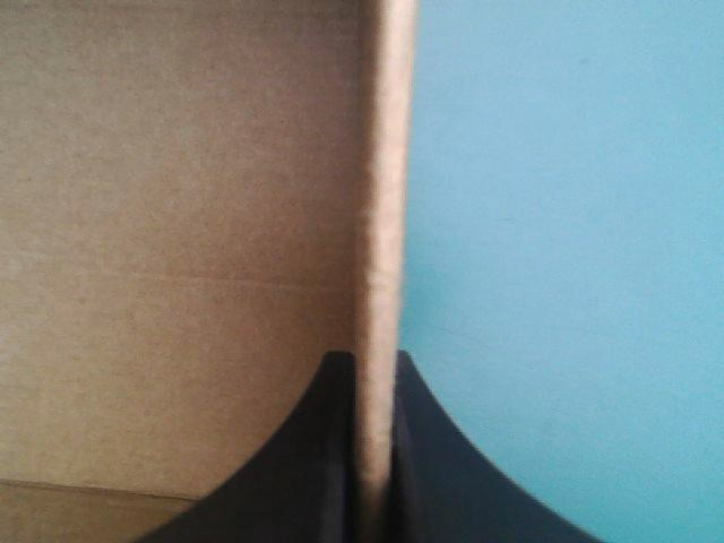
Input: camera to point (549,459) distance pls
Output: 23.3 cm.
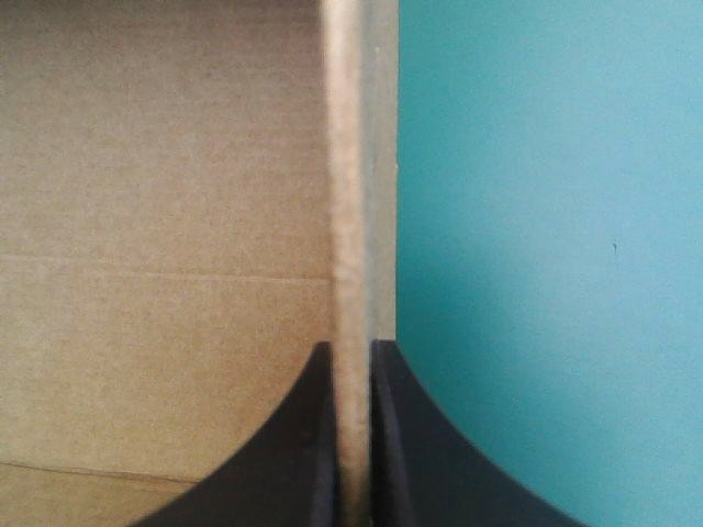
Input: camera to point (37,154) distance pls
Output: 17.1 cm.
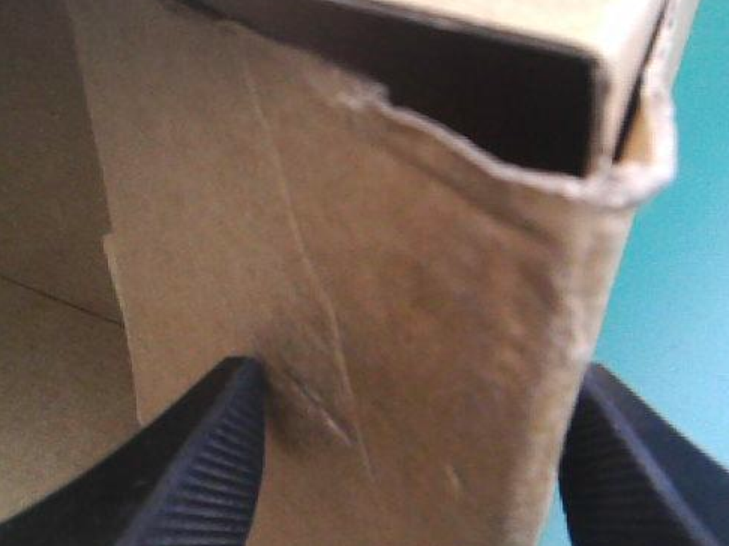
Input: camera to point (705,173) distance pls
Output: 31.3 cm.
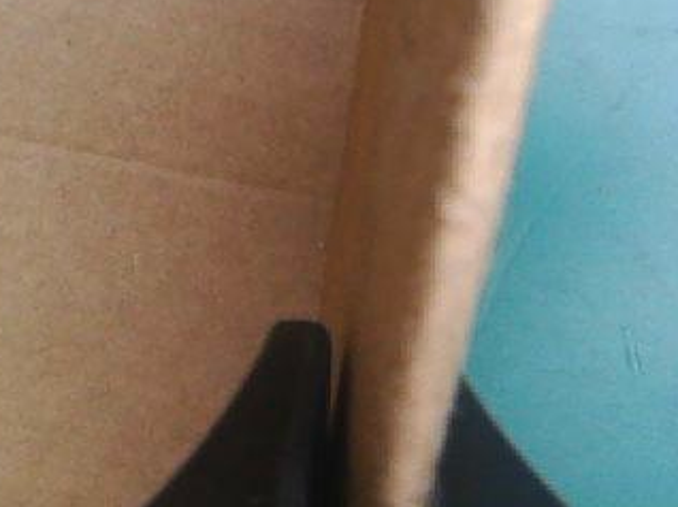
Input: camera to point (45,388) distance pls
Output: 18.4 cm.
